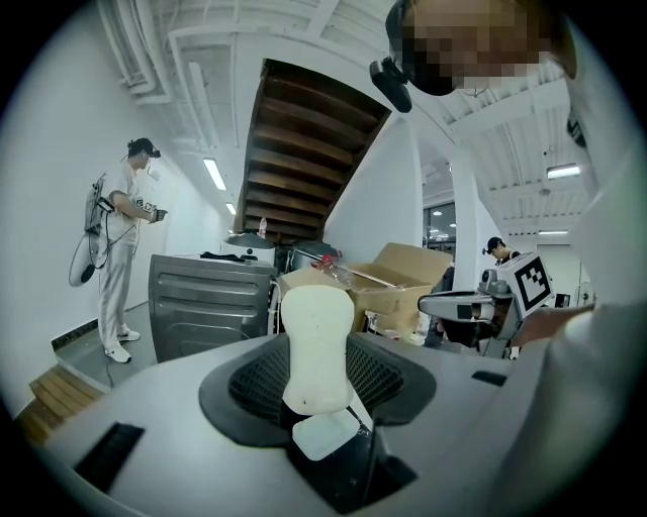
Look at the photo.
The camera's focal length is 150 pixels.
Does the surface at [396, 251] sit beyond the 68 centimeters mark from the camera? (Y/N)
Y
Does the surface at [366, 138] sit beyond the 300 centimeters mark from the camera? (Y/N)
N
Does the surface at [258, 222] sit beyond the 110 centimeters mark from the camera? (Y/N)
Y
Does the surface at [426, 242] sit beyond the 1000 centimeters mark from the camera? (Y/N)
N
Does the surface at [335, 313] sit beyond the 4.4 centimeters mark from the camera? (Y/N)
Y
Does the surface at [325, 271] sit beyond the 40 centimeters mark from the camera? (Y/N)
Y
